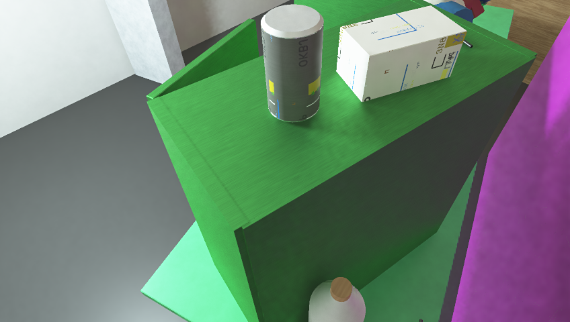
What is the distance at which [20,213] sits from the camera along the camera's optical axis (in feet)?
6.69

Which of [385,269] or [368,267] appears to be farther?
[385,269]

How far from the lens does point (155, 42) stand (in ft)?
8.12

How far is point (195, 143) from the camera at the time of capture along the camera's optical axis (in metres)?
0.43

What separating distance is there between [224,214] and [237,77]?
23.0cm

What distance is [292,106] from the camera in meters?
0.42

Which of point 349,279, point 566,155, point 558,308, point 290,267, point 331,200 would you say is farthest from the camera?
point 566,155

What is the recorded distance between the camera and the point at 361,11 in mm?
727

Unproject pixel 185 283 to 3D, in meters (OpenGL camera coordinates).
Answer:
(-0.233, -0.286, -0.839)

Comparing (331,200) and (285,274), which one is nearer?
(331,200)

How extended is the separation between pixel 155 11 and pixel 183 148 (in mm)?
2230

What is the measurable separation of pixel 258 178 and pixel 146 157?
208.3cm

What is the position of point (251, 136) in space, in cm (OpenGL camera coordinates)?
(-4.1, 3.0, -43.5)

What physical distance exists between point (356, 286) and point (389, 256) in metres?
0.10

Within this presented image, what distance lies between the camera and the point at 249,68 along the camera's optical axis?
52.8 cm

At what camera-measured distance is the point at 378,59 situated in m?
0.42

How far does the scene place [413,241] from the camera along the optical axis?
2.694 feet
